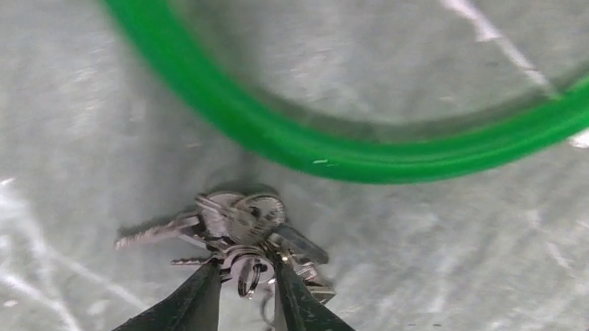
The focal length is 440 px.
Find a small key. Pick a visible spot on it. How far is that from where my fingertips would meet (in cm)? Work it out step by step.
Where the fingertips would meet: pixel (247, 271), depth ≈ 14.9 cm
Small key: pixel (187, 220), depth ≈ 13.8 cm
Forward = object depth - fingertip depth = 13.8 - 14.9 = -1.1 cm
Right of the fingertips ≈ -1.9 cm
Down from the fingertips ≈ -1.8 cm
Total distance = √(forward² + right² + down²) = √((-1.1)² + (-1.9)² + (-1.8)²) = 2.8 cm
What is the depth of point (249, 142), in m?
0.112
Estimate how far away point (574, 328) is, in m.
0.214
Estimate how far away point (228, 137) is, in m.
0.122
